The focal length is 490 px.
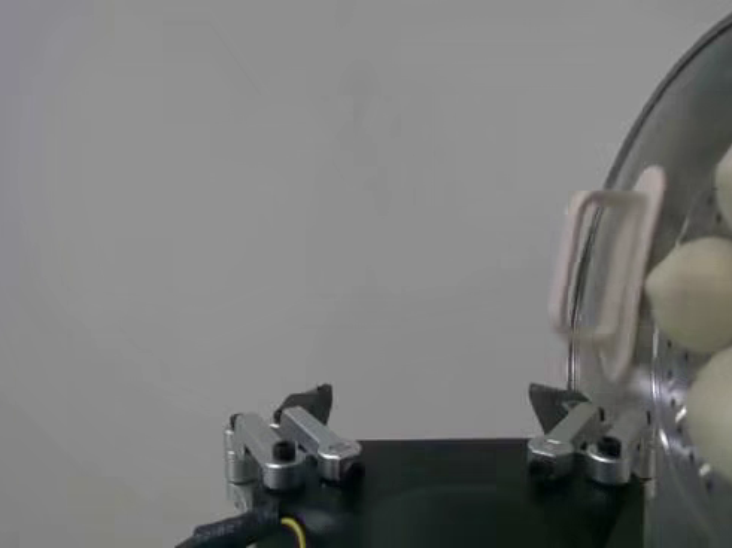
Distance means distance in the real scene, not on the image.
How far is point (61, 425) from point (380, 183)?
18.62 inches

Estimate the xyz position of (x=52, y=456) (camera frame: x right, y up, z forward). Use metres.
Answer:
(-0.370, -0.217, 0.604)

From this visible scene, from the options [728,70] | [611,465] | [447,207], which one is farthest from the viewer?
[447,207]

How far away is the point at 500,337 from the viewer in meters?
0.56

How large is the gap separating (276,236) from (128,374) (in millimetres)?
240

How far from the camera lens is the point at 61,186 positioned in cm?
59.8

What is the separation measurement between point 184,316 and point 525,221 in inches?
16.28

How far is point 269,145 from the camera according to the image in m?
0.58

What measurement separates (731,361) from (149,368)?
0.57m

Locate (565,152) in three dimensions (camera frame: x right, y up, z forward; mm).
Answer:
(230, 139, 552)

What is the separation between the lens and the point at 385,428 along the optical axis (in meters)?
0.57

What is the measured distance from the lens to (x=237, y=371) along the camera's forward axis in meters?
0.58

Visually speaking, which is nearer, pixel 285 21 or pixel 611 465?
pixel 611 465

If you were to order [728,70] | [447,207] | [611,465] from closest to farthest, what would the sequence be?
[611,465] → [728,70] → [447,207]

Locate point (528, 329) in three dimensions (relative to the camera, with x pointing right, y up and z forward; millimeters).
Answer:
(190, -65, 560)

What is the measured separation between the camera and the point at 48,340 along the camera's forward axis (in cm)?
60.4

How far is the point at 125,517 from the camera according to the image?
1.959 ft

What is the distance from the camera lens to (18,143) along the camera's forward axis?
599mm

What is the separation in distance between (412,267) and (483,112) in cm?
19.6

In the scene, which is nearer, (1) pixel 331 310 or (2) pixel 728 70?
(2) pixel 728 70

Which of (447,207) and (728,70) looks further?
(447,207)

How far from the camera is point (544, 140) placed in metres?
0.55

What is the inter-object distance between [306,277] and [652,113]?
0.38 meters
